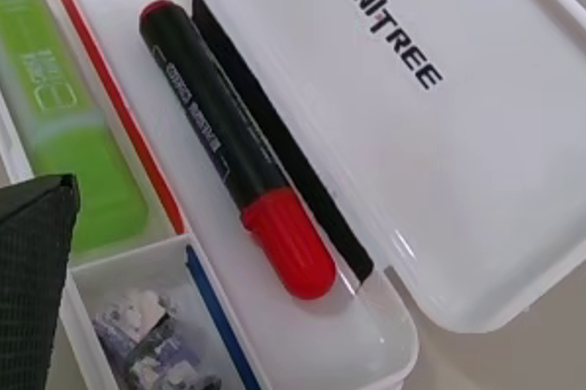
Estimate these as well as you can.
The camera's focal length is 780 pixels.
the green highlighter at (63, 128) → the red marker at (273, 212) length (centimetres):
7
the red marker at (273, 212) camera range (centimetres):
25
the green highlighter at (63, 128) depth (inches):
10
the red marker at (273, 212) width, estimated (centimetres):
2
